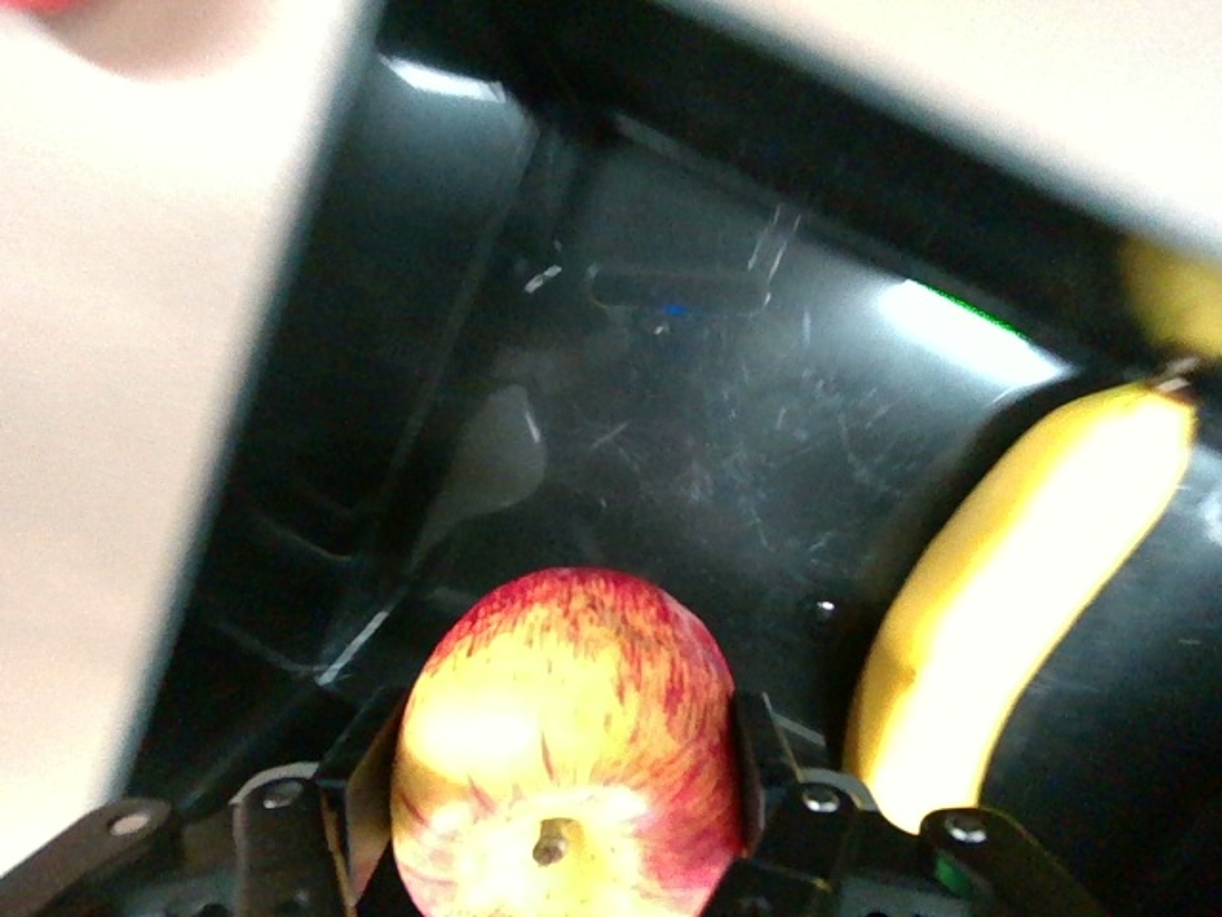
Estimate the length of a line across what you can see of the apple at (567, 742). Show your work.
True size: about 6.1 cm
Edge pixels: (400, 742), (732, 742)
Size in the image = 732 - 400 = 332 px
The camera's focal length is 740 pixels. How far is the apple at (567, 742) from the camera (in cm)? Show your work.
Depth = focal length * true size / size in the image = 740 * 6.1 / 332 = 13.6 cm
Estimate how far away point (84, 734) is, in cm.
29.3
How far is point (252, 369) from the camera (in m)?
0.146
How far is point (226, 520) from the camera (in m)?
0.162
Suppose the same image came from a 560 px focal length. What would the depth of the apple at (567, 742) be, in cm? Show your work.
Depth = focal length * true size / size in the image = 560 * 6.1 / 332 = 10.3 cm
